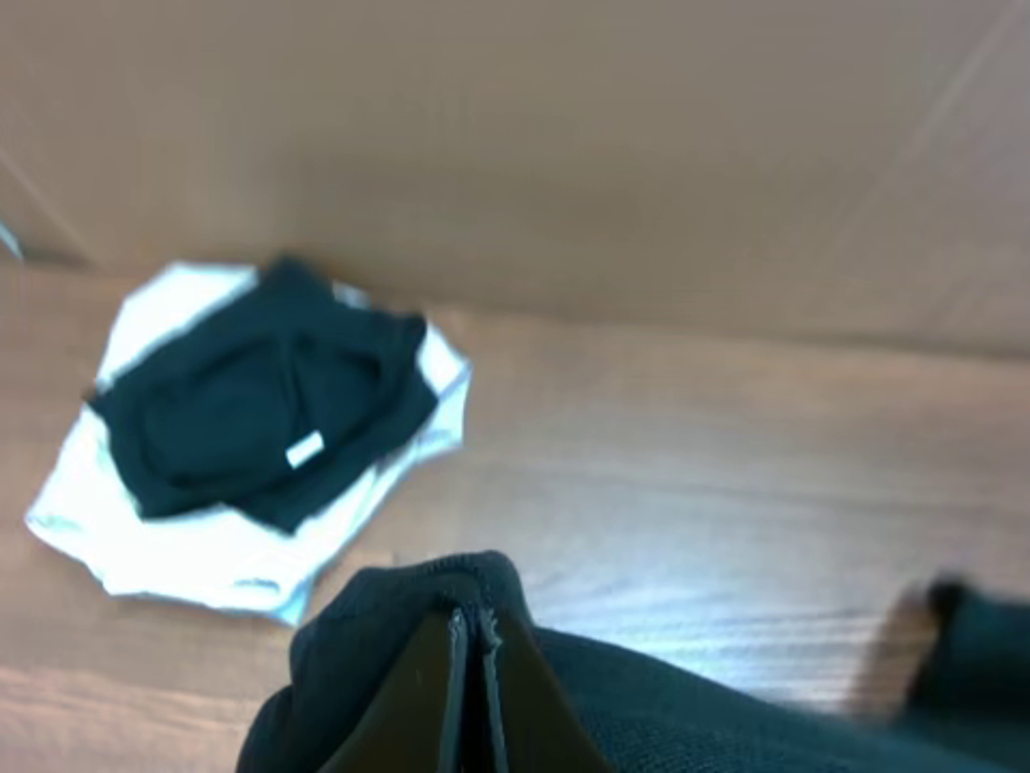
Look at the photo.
Q1. Suppose the left side of the image were blacked out. Would the part of the cloth at pixel 209,559 be hidden?
A1. Yes.

Q2. If the cloth at pixel 209,559 were pushed to the right in the image, would it end up nearer the photo's centre?
A2. Yes.

